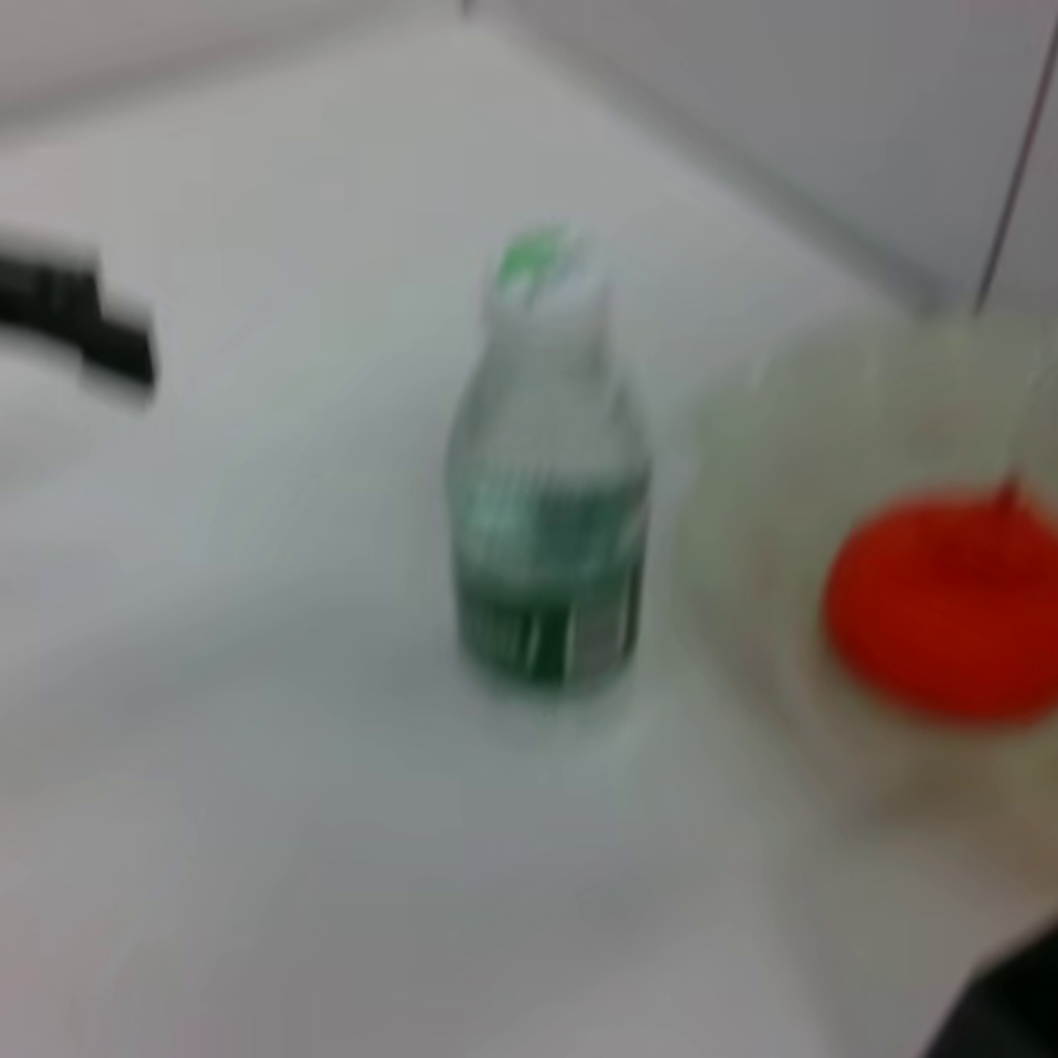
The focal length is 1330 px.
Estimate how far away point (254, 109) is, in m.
0.672
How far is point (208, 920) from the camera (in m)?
0.387
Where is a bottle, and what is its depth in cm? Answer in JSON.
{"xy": [547, 452], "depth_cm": 34.9}
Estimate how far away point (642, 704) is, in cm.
42.9
